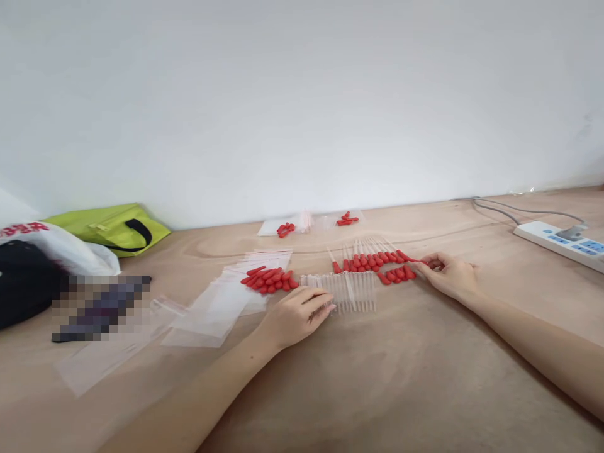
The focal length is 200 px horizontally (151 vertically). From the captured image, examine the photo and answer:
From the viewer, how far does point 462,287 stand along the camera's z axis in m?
0.25

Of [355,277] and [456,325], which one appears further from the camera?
[355,277]

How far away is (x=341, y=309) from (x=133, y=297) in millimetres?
466

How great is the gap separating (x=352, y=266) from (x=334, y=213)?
0.28 metres

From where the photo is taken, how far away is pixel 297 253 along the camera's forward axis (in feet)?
1.59

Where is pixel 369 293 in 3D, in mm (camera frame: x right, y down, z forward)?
(119, 156, 330)

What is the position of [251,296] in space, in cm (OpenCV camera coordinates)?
(-8.8, 17.2, 39.0)

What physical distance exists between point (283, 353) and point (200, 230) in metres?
0.56

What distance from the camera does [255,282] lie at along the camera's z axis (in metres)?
0.41

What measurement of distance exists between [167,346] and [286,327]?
20.8 centimetres

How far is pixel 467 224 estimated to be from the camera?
1.483ft

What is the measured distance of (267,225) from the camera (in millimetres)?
638

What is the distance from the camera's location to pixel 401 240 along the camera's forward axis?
44.8cm

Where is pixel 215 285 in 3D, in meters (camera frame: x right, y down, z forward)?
(-0.168, 0.158, 0.443)

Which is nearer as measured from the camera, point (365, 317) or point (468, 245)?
point (365, 317)

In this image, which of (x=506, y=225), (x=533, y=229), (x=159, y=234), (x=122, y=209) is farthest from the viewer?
(x=159, y=234)

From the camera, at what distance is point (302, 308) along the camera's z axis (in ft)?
0.89

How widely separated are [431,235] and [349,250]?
0.705 feet

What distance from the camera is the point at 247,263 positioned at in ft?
1.59

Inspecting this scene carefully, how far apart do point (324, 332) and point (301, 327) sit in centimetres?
5.1

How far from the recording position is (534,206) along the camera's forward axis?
0.46 m

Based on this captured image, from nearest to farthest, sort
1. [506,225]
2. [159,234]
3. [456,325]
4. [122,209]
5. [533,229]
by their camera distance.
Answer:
[456,325]
[533,229]
[506,225]
[122,209]
[159,234]

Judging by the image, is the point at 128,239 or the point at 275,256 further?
the point at 128,239
